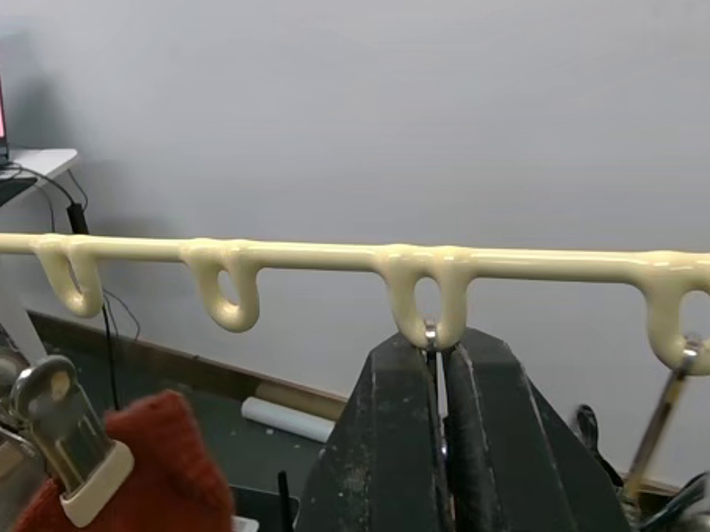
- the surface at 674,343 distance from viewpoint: 9.1 centimeters
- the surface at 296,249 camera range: 10.8 centimeters
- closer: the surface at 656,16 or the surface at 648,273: the surface at 648,273
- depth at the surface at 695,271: 8.6 centimeters
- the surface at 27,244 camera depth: 12.4 centimeters
